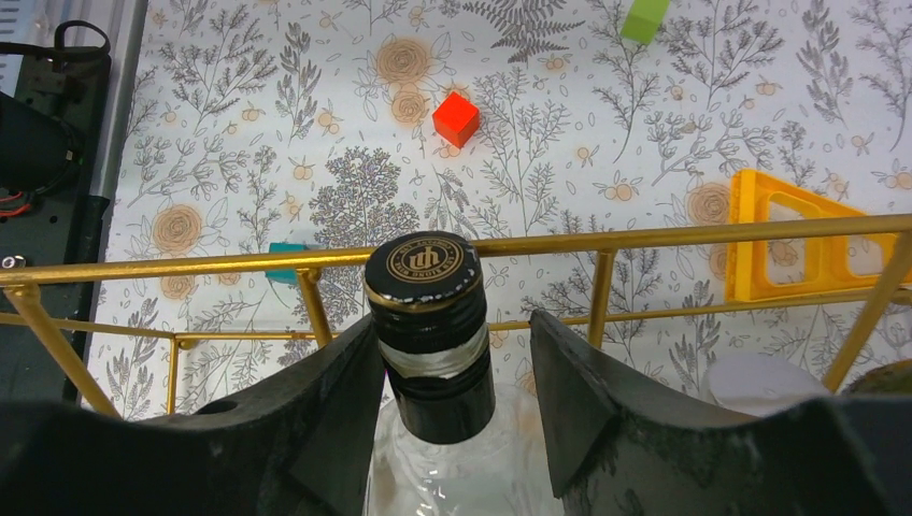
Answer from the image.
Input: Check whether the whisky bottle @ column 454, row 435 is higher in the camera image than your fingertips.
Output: No.
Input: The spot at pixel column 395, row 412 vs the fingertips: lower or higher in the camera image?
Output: Lower.
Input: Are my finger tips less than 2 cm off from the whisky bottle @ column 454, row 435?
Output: No.
